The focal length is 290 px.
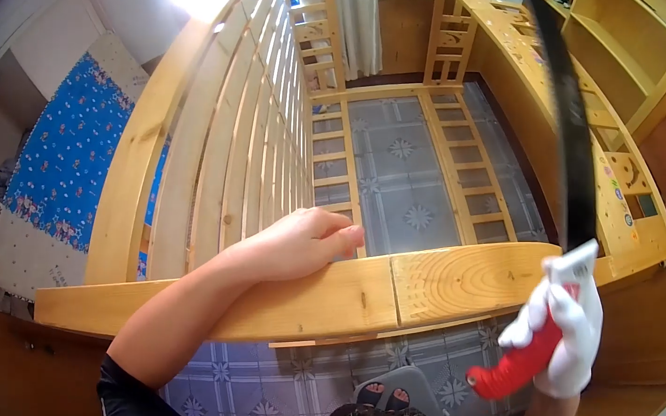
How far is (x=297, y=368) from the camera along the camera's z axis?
5.137ft

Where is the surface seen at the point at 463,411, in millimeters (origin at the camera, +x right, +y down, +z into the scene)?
(746, 1218, 1281)

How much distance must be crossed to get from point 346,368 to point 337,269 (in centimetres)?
152.6

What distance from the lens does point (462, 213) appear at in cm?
180.1

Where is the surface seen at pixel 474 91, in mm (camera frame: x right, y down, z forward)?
(1293, -1142, 2353)

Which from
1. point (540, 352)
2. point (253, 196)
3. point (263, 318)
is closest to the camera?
point (540, 352)

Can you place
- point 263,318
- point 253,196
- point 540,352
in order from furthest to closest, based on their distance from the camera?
point 253,196 → point 263,318 → point 540,352

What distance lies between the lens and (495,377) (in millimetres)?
205

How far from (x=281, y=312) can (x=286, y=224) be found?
82 mm

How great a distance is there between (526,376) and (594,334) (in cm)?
7.6

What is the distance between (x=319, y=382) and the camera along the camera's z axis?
4.962ft

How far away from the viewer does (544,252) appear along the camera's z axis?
264mm

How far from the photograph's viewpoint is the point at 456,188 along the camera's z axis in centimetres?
190.7

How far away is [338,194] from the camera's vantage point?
6.805 feet

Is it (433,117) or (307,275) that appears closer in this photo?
(307,275)

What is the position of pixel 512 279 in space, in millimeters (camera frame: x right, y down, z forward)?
(181, 71, 246)

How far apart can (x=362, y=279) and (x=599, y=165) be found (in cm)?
86.8

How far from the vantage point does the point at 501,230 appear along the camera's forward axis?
1.848 m

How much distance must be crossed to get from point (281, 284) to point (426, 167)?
6.466ft

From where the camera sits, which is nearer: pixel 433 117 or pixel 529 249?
pixel 529 249

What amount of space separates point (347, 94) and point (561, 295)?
2472mm

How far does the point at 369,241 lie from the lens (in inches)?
74.76
